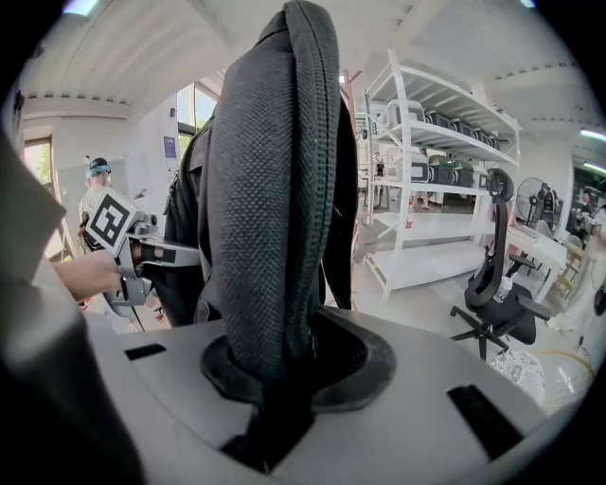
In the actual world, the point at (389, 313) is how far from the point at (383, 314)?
About 6.1 cm
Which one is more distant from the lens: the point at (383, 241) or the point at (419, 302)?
The point at (383, 241)
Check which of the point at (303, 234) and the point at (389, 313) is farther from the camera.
The point at (389, 313)
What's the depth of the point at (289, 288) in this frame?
About 6.4 cm
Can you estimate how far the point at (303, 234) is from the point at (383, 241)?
About 187.9 cm
